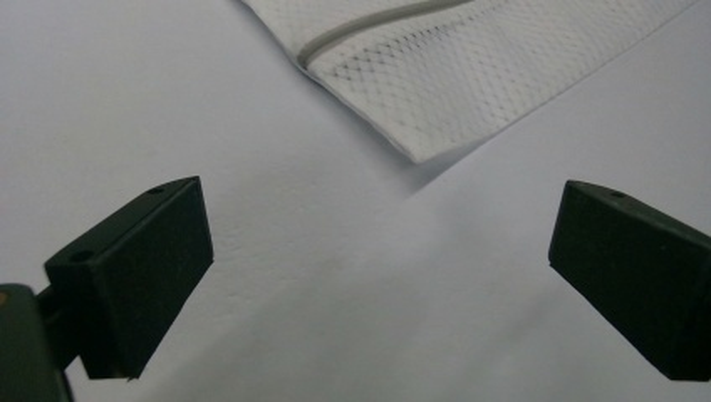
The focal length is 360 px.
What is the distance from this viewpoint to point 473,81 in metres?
0.187

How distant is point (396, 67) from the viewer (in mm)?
184

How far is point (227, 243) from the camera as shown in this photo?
142mm

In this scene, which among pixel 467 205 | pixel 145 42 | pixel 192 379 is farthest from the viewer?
pixel 145 42

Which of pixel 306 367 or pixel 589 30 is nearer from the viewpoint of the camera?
pixel 306 367

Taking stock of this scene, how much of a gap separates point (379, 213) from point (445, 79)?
0.279 feet

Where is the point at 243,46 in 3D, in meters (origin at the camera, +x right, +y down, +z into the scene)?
(-0.063, -0.088, 0.206)

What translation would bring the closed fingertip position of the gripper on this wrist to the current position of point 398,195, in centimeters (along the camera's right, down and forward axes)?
(0.8, -0.9, 4.1)

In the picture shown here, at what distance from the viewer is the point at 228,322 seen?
127 mm

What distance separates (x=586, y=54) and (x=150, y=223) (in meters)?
0.232

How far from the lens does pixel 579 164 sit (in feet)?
0.532

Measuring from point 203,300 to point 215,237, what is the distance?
2.5 centimetres

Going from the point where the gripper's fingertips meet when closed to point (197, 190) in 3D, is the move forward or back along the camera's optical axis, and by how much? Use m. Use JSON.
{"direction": "back", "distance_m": 0.027}

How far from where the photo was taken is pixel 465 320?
128 mm

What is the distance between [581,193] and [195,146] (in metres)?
0.152

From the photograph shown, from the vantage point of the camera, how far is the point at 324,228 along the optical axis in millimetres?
146

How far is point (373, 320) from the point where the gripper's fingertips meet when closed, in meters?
0.039

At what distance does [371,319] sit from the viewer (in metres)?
0.128

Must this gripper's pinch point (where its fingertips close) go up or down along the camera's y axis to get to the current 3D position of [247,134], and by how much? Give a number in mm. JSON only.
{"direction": "up", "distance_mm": 37}

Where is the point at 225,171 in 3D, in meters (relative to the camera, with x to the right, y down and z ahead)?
(-0.056, -0.013, 0.159)

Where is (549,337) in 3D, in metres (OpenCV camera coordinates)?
(0.068, 0.048, 0.125)

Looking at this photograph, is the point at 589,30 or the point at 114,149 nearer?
the point at 114,149

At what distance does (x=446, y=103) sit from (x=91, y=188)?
165 mm

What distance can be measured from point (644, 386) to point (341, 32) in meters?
0.195

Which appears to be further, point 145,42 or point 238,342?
point 145,42

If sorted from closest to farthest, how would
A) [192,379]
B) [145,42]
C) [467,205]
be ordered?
[192,379] < [467,205] < [145,42]

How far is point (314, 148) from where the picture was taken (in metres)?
0.166
